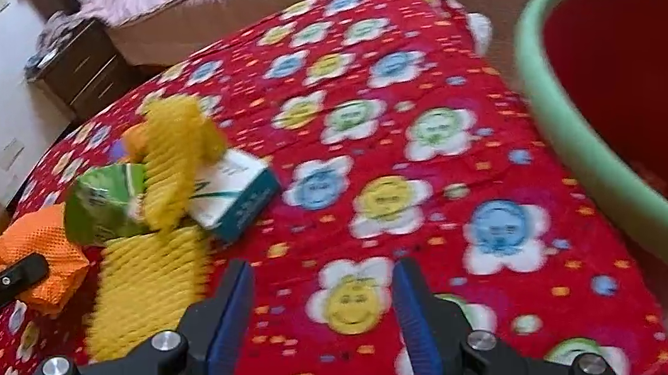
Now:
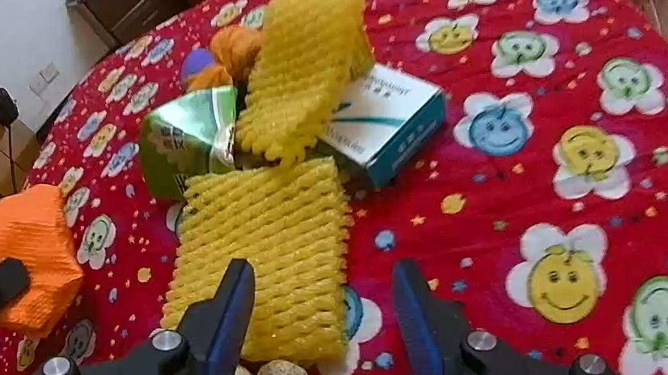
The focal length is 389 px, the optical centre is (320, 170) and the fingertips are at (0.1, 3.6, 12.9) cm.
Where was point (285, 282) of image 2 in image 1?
[159, 310]
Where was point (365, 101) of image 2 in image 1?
[217, 179]
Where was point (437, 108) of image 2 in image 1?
[267, 179]
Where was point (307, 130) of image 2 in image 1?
[176, 206]
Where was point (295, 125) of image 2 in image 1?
[165, 204]
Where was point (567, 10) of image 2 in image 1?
[400, 71]
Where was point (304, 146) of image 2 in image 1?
[175, 217]
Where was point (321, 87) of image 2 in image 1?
[178, 175]
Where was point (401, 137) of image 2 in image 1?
[238, 205]
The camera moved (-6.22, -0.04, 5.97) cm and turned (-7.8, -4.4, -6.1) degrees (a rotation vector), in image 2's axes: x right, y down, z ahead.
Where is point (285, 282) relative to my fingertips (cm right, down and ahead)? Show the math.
In image 1: (159, 310)
Lens distortion: too large to triangulate
Depth by eye ~ 13.3 cm
Right of the camera ~ -1.3 cm
Down from the camera ~ 4.0 cm
Offset = (right, down, depth) - fingertips = (-1.3, 4.0, 13.3) - (0.1, 3.6, 12.9) = (-1.4, 0.4, 0.4) cm
Between the fingers? yes
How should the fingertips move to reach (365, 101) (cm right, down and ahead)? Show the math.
In image 1: (217, 179)
Lens distortion: small
With the camera's turn undone = (217, 179) rotated by (7.8, 4.4, 6.1) degrees = (250, 117)
Disparity in x = 250 - 365 = -115 px
Pixels from centre = 250 - 320 = -70 px
Depth = (focal length * move right - pixels from centre * move ahead) / disparity = (389 * (-6.22) - (-70) * 5.97) / (-115) = (-2419.58 - (-417.9)) / (-115) = -2001.68 / (-115) = 17.4 cm
Right of the camera = (x - centre x) * depth / focal length = (365 - 320) * 17.4 / 389 = 2.0 cm
Down from the camera = (y - centre y) * depth / focal length = (101 - 170) * 17.4 / 389 = -3.1 cm
Offset = (right, down, depth) - fingertips = (2.0, -3.1, 17.4) - (0.1, 3.6, 12.9) = (1.9, -6.7, 4.5) cm
Between the fingers? no
